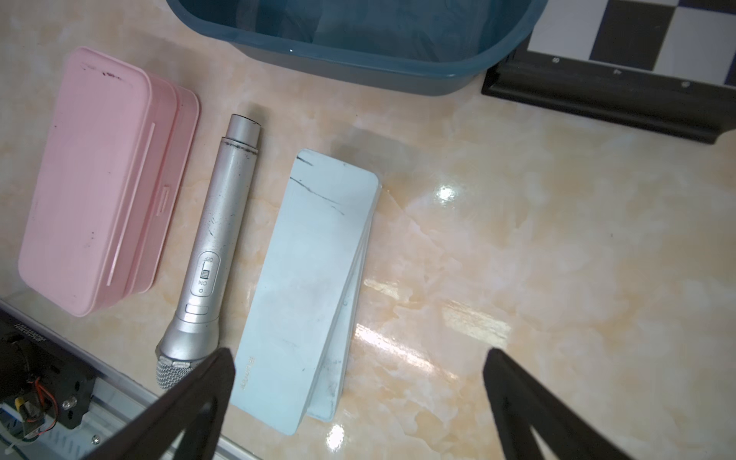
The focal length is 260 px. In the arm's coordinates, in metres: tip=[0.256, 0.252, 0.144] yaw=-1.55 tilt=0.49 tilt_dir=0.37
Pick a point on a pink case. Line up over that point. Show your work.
Pink case: at (121, 131)
Spot straight below the gripper: (388, 282)
Error right in the picture ≈ -0.207 m
Error up in the picture ≈ 0.115 m
Picture right, in the arm's axes = (cos(yaw), sin(yaw)) = (cos(-1.55), sin(-1.55)) = (0.021, -1.000)
Picture up, in the arm's axes = (-sin(yaw), cos(yaw)) = (1.000, 0.021)
Move = error right * picture right + error up * picture up = -0.207 * (0.021, -1.000) + 0.115 * (1.000, 0.021) = (0.111, 0.209) m
New position = tip + move = (0.256, 0.252) + (0.111, 0.209) = (0.367, 0.461) m
Distance to move = sqrt(0.111^2 + 0.209^2) = 0.237 m
Lined up before moving (within 0.02 m)? 0.237 >= 0.02, so no
